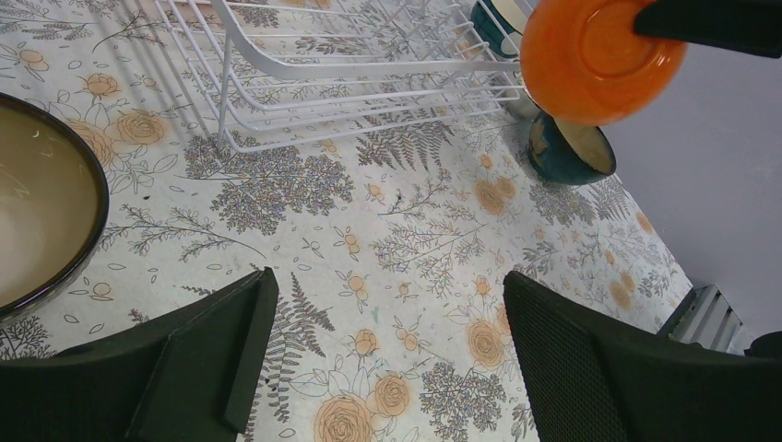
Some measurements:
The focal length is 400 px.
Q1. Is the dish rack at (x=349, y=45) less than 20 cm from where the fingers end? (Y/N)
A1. N

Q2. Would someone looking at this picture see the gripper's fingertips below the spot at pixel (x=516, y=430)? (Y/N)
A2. N.

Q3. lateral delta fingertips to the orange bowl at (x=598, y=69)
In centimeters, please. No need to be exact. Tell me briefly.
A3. 14 cm to the right, approximately.

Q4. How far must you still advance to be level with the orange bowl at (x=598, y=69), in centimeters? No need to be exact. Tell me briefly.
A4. 17 cm along the approach axis.

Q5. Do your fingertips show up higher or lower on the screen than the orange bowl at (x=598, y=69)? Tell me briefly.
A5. The fingertips are lower in the image.

